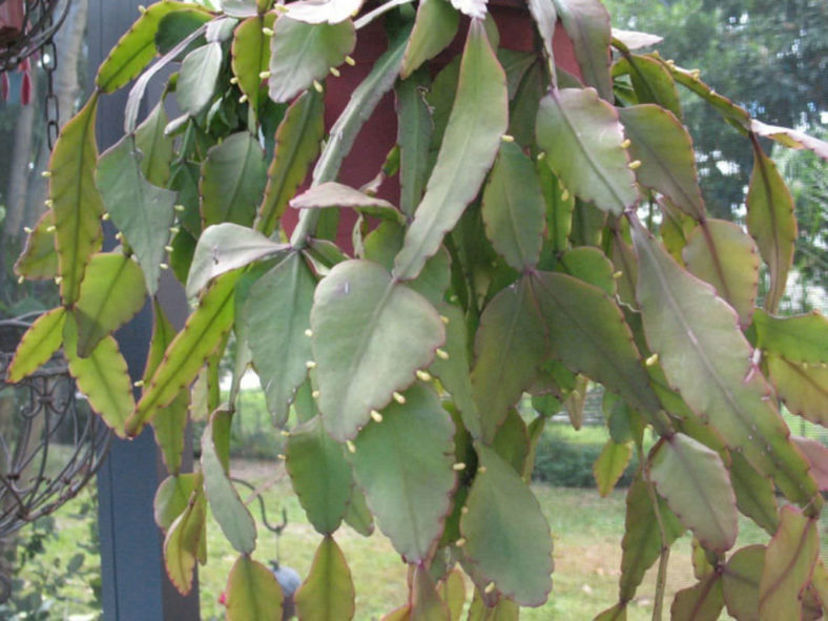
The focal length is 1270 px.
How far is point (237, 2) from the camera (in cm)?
98.0
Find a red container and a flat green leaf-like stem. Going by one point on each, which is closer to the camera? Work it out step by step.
Red container: at (385, 111), depth ≈ 99.7 cm
Flat green leaf-like stem: at (715, 367), depth ≈ 76.4 cm
Comparison: 76.4 < 99.7
Closer: flat green leaf-like stem
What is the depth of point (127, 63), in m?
1.038
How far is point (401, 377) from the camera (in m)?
0.700
